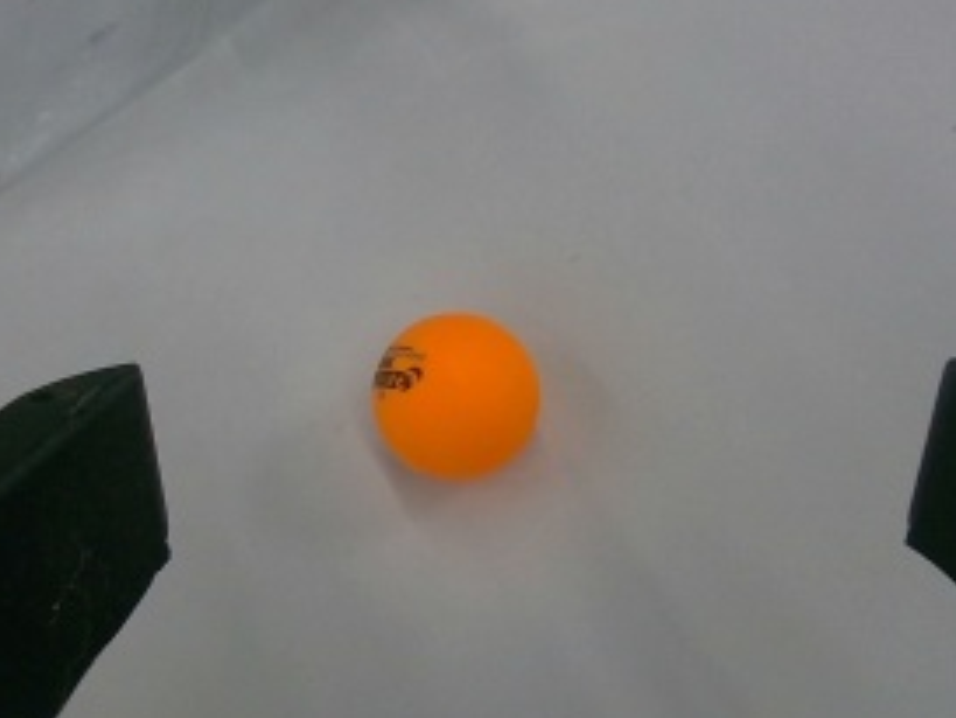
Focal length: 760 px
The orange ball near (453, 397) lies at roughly 16.7cm from the camera.
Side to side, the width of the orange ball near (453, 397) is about 3.8cm.
